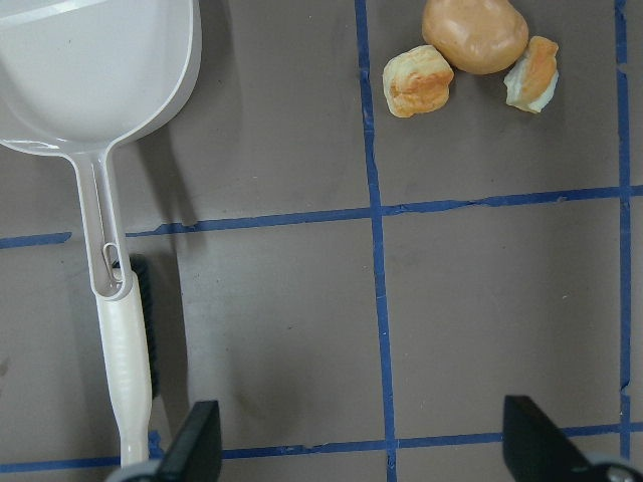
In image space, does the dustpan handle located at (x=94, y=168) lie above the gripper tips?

yes

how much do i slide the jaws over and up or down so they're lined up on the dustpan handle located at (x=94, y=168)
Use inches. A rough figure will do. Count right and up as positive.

(-8, +4)

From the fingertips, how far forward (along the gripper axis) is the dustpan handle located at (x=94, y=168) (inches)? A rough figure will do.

10

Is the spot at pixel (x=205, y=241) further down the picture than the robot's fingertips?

no

